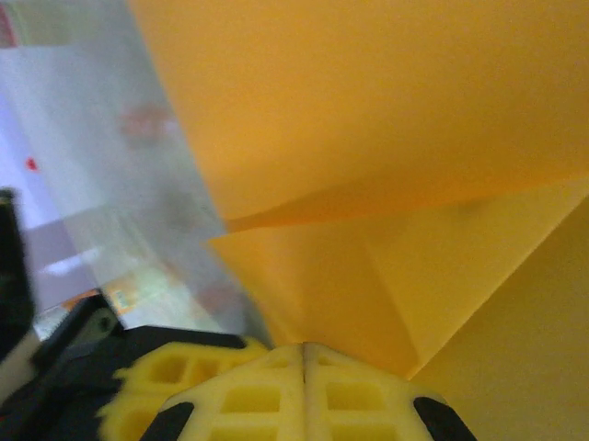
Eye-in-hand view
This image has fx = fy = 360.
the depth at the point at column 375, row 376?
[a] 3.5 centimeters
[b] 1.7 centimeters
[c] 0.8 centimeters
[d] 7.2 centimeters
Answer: d
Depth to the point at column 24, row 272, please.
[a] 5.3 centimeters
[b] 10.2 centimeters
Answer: b
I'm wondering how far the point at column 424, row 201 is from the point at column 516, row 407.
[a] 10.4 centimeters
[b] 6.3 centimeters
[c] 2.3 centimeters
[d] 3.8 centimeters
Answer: d
